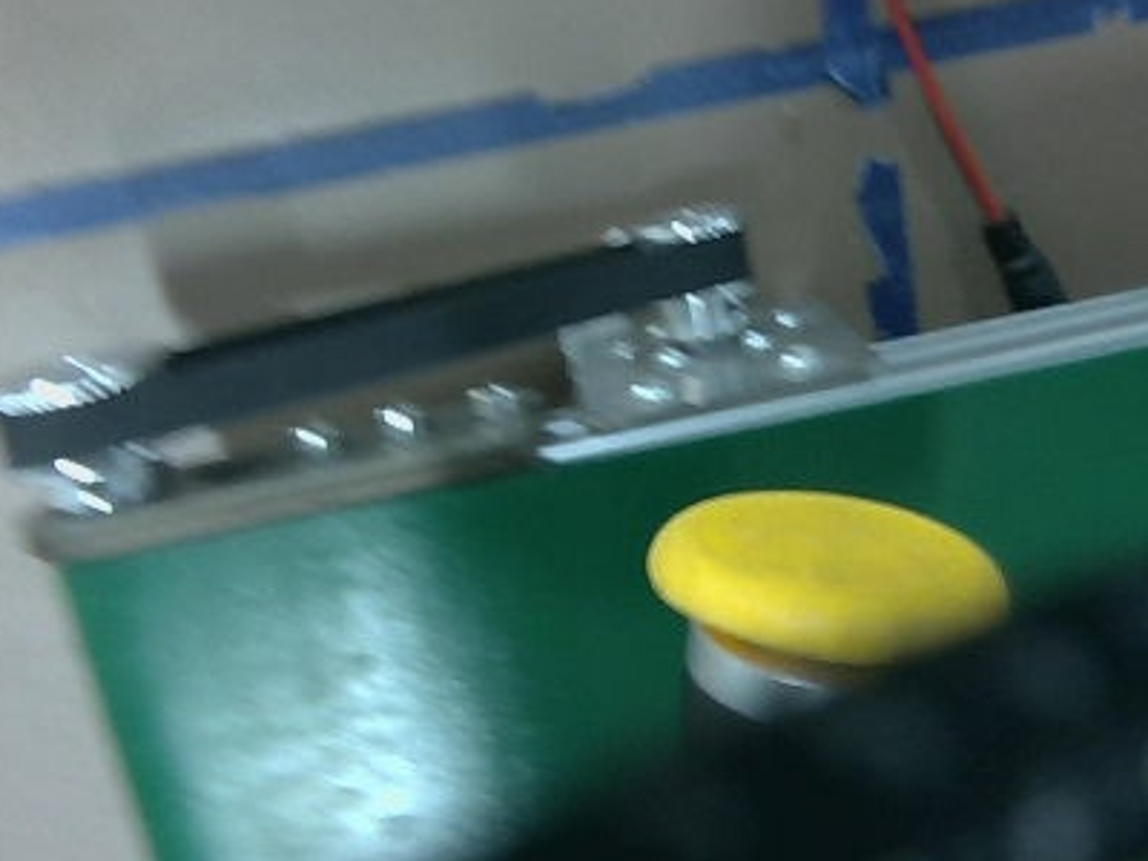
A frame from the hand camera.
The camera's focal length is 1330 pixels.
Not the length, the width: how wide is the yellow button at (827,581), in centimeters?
3.6 centimeters wide.
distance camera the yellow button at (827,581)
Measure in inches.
Around 6.5 inches.
